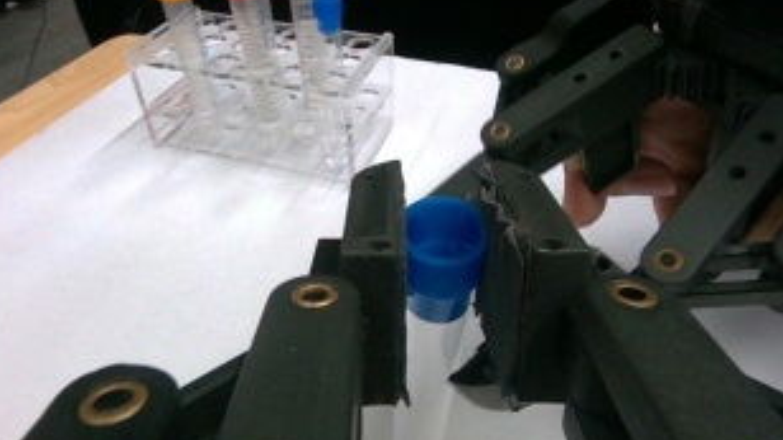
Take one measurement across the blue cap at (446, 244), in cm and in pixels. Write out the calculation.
True span ≈ 2.4 cm
Opposite edges: (446, 197), (446, 321)
Span in pixels = 321 − 197 = 124 px
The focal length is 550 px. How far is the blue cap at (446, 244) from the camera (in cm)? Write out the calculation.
Distance from the camera = focal length × true span / span in pixels = 550 × 2.4 / 124 = 10.6 cm
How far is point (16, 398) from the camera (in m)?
0.24
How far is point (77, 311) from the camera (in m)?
0.28
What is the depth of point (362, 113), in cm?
38.0
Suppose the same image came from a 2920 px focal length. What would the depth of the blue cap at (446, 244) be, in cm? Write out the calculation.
Distance from the camera = focal length × true span / span in pixels = 2920 × 2.4 / 124 = 56.5 cm
